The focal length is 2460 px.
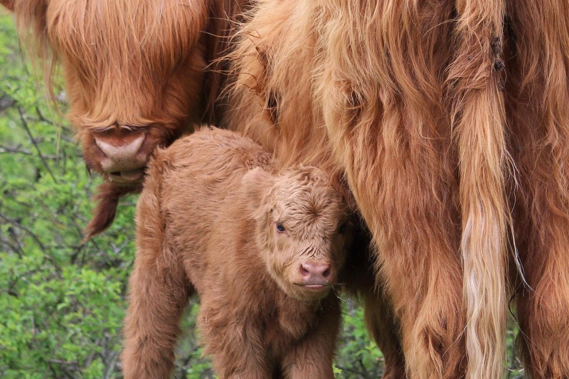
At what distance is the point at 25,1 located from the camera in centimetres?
1240

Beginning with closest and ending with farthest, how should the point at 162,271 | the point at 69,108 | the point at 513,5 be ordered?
1. the point at 513,5
2. the point at 162,271
3. the point at 69,108

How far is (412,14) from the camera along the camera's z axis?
7969 millimetres

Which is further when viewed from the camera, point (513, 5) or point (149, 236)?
point (149, 236)

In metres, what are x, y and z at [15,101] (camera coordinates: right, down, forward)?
(-1.85, -0.61, 16.97)

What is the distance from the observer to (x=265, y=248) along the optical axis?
9371 millimetres

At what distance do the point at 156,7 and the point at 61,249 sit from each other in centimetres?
523

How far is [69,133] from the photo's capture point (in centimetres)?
1698

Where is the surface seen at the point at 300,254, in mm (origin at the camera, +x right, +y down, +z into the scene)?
(60, 237, 8952)

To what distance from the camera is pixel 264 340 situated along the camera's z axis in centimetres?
981

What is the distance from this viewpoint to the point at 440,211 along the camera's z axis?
8051 millimetres

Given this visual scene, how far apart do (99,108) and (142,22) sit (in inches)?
17.3

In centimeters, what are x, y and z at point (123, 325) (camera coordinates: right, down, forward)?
(-84, 71, 1285)

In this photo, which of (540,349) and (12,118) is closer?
(540,349)

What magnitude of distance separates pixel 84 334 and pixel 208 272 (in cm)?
568

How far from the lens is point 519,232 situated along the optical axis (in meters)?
8.16

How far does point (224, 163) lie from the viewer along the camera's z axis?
33.6 feet

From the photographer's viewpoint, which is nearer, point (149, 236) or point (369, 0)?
point (369, 0)

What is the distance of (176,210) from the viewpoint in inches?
408

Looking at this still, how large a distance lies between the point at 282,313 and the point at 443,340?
1.77 metres

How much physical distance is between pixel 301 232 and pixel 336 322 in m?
1.00

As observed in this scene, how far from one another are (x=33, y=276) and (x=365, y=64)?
338 inches

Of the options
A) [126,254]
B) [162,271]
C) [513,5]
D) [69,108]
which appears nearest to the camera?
[513,5]
